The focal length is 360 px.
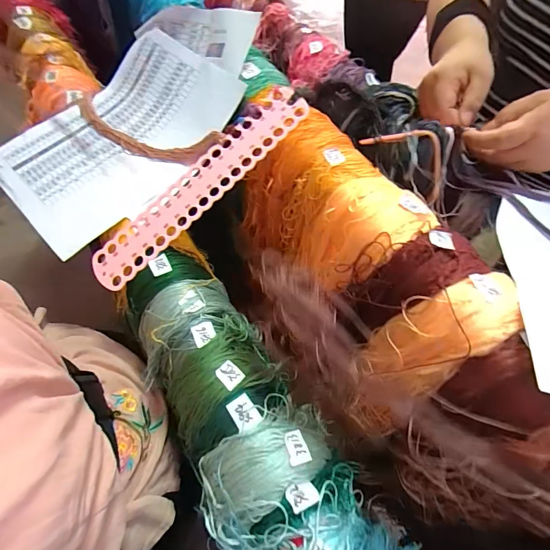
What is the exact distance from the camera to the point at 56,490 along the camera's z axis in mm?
213

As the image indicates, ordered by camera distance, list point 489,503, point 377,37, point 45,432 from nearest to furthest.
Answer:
point 45,432, point 489,503, point 377,37

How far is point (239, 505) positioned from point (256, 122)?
0.368 meters

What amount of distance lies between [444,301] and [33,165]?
50.0 cm

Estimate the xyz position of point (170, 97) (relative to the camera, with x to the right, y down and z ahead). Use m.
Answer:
(-0.138, -0.233, 0.474)

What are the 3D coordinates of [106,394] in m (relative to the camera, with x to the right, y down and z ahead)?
(-0.178, 0.126, 0.380)

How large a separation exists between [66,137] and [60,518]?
17.48 inches

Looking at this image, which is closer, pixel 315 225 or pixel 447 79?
pixel 315 225

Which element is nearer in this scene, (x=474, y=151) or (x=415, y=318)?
(x=415, y=318)

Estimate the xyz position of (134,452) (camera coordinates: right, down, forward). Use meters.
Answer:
(-0.144, 0.182, 0.369)

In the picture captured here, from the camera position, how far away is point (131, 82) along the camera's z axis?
0.495 meters

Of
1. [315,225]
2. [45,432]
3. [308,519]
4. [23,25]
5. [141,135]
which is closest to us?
[45,432]

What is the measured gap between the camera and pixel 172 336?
13.63 inches

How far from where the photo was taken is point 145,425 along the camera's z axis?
15.25 inches

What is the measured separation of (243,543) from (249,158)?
0.349 meters

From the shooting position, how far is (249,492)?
269 mm

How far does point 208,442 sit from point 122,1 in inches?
31.24

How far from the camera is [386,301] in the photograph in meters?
0.312

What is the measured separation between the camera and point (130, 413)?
0.380 meters

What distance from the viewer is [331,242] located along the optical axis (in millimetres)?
373

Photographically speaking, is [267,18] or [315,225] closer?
[315,225]

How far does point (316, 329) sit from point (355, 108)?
15.89 inches

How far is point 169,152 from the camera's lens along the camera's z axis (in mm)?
447
